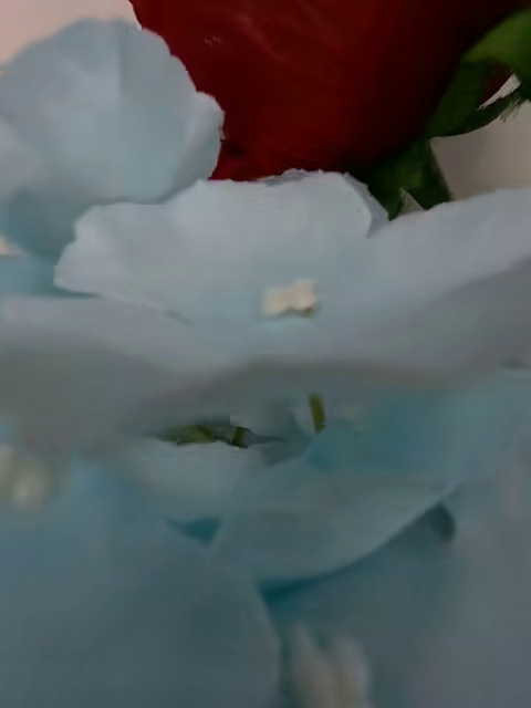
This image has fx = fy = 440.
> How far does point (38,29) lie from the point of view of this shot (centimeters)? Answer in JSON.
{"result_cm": 12.9}
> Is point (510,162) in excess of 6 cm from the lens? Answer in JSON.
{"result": true}
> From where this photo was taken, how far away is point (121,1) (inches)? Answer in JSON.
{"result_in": 5.1}
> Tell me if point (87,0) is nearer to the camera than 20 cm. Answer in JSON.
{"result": true}
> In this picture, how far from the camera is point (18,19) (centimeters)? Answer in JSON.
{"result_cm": 13.0}
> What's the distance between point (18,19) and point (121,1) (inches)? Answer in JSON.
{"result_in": 1.2}
